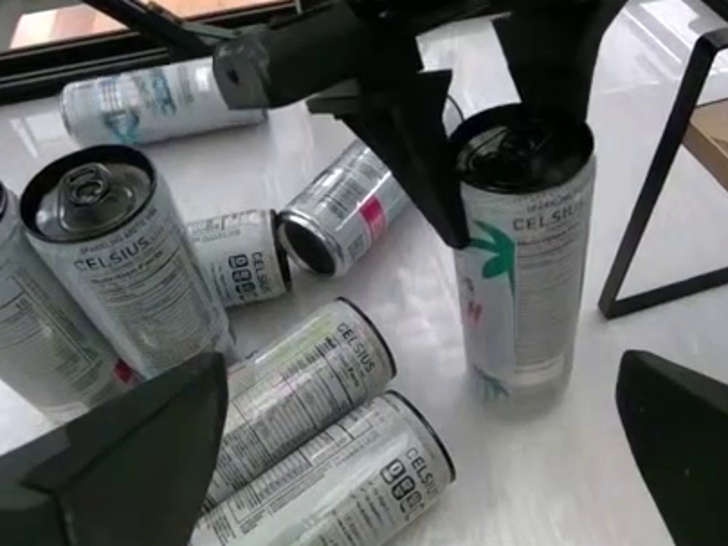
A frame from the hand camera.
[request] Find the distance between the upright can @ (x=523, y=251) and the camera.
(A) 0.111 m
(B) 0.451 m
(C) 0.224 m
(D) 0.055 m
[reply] C
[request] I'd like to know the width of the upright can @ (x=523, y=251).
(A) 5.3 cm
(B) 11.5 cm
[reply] A
